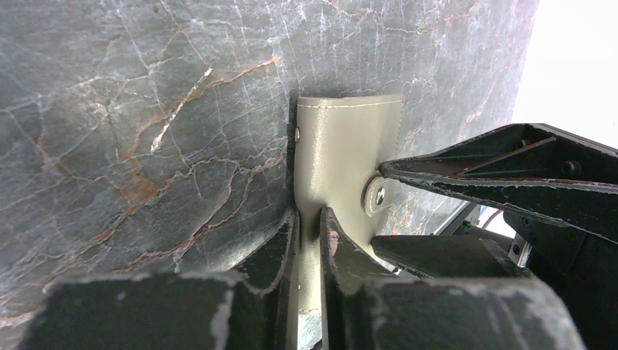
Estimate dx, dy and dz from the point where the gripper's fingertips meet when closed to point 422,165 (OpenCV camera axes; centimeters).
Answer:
(5.6, -2.4, 0.8)

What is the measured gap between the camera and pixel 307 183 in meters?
0.139

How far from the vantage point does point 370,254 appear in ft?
0.639

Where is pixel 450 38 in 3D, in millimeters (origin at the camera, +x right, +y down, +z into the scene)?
(109, -110, 250)

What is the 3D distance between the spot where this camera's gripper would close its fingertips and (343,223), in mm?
22

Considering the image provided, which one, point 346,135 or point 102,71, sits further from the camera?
point 346,135

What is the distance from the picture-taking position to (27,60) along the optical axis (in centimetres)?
7.0

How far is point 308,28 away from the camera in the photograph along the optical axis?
13.2cm

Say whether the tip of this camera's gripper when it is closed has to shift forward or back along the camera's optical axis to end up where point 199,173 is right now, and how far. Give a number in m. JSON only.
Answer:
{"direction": "back", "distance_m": 0.040}

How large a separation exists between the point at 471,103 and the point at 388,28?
0.204 metres

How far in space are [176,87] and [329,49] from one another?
0.075 metres

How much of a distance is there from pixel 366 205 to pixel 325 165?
4.3 cm

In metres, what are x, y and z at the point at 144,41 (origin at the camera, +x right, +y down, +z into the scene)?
(-0.047, -0.037, 0.086)

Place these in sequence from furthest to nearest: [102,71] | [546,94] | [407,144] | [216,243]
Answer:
[546,94]
[407,144]
[216,243]
[102,71]

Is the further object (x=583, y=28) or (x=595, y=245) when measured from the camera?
(x=583, y=28)

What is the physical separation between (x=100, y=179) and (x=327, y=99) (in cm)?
8.5

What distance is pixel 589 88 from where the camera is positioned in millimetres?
511

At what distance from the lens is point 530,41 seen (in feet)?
1.687

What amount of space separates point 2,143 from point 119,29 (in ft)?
0.124

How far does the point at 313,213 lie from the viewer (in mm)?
143

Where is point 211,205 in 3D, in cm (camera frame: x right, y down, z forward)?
(-3.8, 1.1, 11.6)

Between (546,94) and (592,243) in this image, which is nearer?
(592,243)

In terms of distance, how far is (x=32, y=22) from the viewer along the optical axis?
6.9cm

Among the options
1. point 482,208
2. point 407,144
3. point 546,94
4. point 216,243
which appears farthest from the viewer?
point 546,94

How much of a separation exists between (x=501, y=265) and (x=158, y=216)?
0.553ft

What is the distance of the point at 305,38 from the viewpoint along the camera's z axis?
0.431ft

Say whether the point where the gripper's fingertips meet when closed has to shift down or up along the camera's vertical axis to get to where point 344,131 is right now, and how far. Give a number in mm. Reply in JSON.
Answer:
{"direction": "up", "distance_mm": 38}
